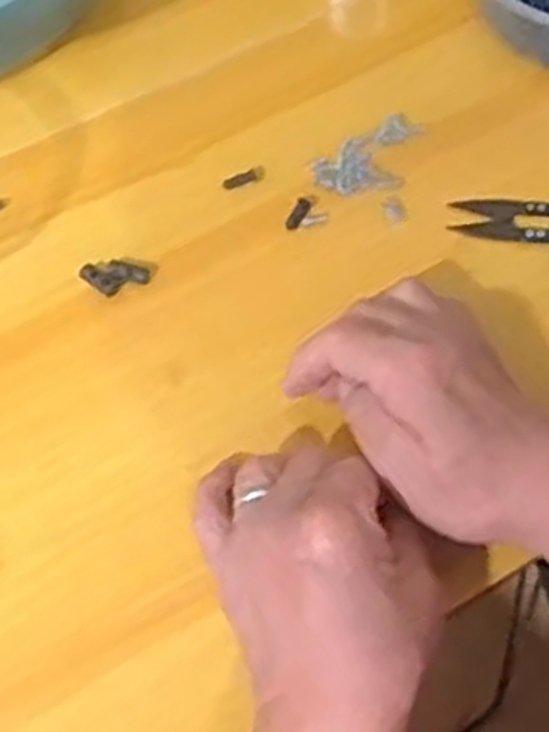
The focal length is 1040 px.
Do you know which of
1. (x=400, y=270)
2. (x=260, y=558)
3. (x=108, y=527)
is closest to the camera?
(x=260, y=558)

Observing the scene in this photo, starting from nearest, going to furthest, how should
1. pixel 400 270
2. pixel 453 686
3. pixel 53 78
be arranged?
1. pixel 400 270
2. pixel 53 78
3. pixel 453 686

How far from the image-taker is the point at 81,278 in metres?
0.466

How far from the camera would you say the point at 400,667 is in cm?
33.8

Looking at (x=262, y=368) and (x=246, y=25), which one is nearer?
(x=262, y=368)

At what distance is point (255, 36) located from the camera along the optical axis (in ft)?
1.849

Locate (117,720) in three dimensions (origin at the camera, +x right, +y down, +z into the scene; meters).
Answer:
(-0.055, 0.124, 0.387)

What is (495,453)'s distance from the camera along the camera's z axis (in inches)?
14.32

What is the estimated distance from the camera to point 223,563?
0.382 metres

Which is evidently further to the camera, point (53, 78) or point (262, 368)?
point (53, 78)

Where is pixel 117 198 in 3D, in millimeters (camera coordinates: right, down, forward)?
(-73, -78, 485)

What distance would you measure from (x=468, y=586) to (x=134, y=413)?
5.92 inches

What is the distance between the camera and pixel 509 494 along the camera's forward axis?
360 mm

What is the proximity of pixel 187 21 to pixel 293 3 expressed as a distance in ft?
0.204

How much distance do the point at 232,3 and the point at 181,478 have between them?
283 millimetres

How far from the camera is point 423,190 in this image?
47.5 centimetres

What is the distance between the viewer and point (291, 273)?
0.463 metres

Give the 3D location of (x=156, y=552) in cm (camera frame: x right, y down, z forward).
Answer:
(-4.5, 7.1, 41.2)

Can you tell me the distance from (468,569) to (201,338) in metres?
0.147

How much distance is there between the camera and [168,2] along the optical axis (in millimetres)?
554

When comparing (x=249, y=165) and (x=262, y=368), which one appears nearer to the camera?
(x=262, y=368)

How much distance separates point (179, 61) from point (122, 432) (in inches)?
8.67
